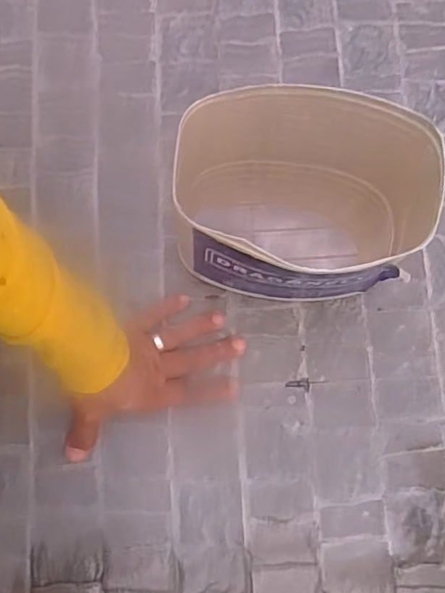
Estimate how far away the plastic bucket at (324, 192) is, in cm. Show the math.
Edge pixels: (171, 192), (444, 192)
True span ≈ 22.0 cm
Apparent span = 444 - 171 = 273 px
Focal length ≈ 570 px
Distance = focal length * true span / apparent span = 570 * 22.0 / 273 = 45.9 cm
